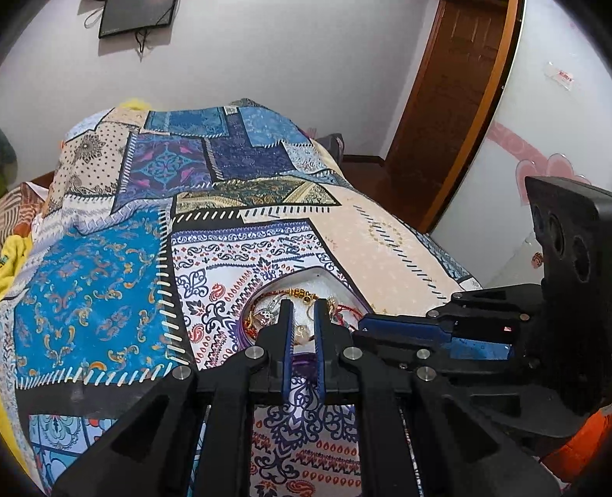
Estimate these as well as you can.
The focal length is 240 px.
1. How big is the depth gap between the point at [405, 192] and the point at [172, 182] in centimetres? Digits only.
151.4
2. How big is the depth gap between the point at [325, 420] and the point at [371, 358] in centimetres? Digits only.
5.7
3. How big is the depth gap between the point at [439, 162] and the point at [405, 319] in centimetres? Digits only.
144.4
